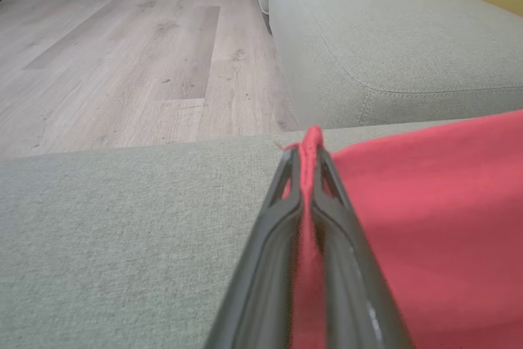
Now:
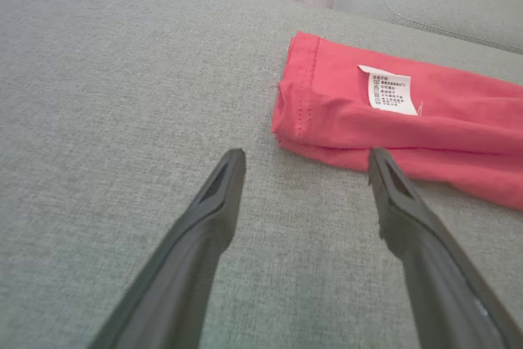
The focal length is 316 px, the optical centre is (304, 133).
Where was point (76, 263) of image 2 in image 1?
out of view
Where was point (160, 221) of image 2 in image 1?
out of view
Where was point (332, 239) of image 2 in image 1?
out of view
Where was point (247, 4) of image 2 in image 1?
[172, 228]
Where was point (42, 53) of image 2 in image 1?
out of view
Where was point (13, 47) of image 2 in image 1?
out of view
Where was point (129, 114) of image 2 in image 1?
out of view
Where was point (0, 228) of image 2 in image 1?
out of view
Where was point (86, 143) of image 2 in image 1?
out of view
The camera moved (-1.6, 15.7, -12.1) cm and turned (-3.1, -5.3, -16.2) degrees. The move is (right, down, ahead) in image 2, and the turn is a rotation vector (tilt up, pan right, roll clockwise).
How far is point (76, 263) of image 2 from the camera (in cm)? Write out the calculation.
Same point in image 1: out of view, so can't triangulate
Depth by eye ≈ 11.1 cm
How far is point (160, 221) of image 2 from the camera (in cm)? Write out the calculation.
Same point in image 1: out of view, so can't triangulate
Depth by eye ≈ 12.8 cm
